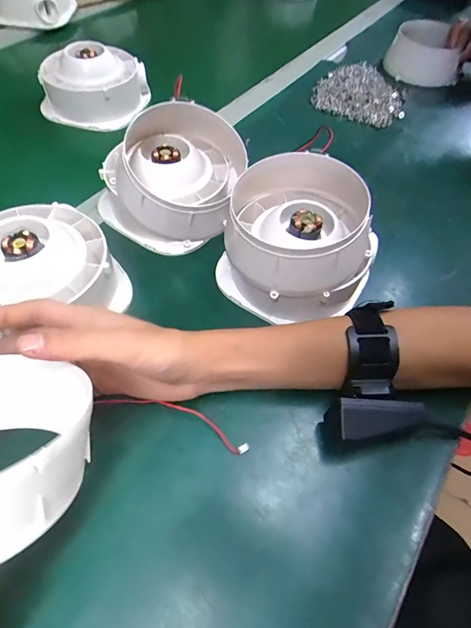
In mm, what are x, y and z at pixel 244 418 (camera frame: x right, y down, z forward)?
(7, 83, 302)

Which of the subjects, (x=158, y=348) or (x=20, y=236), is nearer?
(x=158, y=348)

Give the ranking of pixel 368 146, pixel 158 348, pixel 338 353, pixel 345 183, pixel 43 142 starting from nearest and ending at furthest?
pixel 158 348
pixel 338 353
pixel 345 183
pixel 368 146
pixel 43 142

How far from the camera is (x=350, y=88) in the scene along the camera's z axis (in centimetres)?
58.3

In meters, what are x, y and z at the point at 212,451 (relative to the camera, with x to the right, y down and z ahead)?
(-0.017, 0.103, 0.287)

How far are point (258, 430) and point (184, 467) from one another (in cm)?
6.3

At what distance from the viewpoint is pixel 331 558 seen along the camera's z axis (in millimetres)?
257

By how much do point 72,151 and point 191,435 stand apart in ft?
2.444

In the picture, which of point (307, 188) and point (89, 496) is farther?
point (307, 188)

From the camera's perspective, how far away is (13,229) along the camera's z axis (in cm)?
31.5

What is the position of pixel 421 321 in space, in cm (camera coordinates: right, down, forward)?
(13.7, 0.5, 28.3)

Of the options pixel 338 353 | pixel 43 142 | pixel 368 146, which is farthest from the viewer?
pixel 43 142

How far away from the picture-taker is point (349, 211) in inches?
14.69

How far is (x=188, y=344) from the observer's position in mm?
262

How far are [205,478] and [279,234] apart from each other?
208mm

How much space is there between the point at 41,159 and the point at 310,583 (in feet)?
2.851

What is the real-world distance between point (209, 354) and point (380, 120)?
18.87 inches

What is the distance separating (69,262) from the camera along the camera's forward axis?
1.045 feet

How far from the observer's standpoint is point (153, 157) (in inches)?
15.18

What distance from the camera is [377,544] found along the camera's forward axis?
0.260 m

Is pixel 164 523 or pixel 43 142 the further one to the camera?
pixel 43 142

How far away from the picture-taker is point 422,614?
1.130ft

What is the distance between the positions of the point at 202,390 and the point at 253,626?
15.0 centimetres
